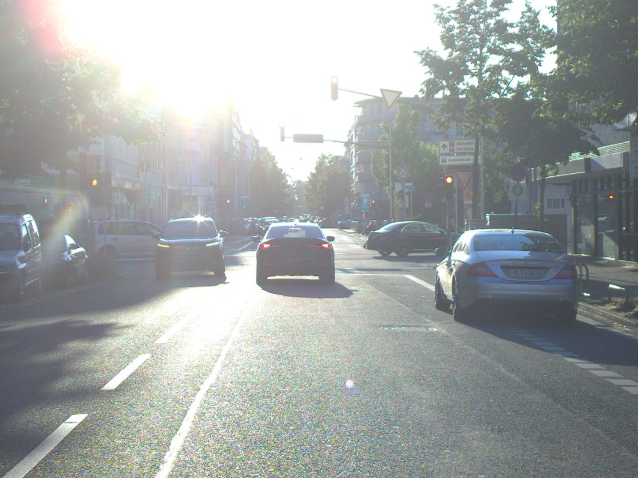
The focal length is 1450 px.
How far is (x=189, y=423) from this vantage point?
10416 millimetres

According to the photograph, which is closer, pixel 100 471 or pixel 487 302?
pixel 100 471

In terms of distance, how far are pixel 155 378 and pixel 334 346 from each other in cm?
372

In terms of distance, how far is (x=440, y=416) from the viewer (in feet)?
35.9

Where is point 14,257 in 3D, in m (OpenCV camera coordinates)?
(-5.81, 0.35, 27.54)

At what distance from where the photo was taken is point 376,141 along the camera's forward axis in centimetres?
7792

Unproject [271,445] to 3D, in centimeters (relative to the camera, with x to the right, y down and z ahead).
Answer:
(-30, 131, 924)

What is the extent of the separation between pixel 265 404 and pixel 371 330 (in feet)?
25.6

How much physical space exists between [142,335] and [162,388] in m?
5.69

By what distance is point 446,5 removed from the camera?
150 feet

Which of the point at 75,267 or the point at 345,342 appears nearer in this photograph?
the point at 345,342

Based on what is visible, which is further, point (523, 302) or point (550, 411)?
point (523, 302)

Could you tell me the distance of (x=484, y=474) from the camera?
8.49 metres

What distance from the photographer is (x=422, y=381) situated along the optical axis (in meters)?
13.1

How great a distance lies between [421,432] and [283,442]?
115cm

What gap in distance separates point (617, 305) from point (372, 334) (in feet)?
28.3

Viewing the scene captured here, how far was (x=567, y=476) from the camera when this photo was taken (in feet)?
28.0

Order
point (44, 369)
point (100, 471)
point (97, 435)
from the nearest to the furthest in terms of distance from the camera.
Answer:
point (100, 471), point (97, 435), point (44, 369)

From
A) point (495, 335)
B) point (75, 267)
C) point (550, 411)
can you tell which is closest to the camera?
point (550, 411)

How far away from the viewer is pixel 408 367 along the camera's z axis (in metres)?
14.3

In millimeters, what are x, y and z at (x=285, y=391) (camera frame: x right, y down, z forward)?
(-277, 1270, 12128)

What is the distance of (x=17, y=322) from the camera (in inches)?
828

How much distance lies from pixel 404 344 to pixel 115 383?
16.4 feet
